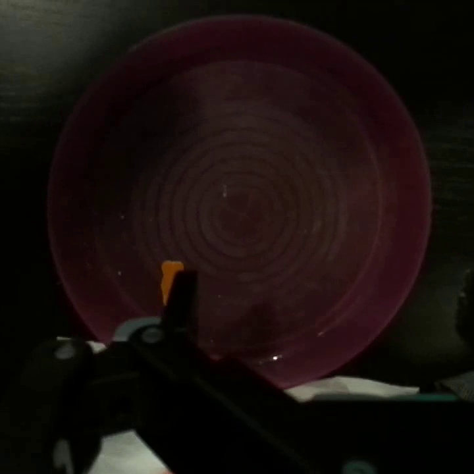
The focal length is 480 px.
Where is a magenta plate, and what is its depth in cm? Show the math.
Location: (237, 119)
Endpoints: (56, 147), (427, 239)
Size in the image = √((427 - 56)² + (239 - 147)²) = 382 px
True size ≈ 19.6 cm
Depth = focal length · true size / size in the image = 480 · 19.6 / 382 = 24.6 cm
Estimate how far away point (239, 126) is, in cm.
24.4
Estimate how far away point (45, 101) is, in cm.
23.4
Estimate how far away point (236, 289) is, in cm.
26.2
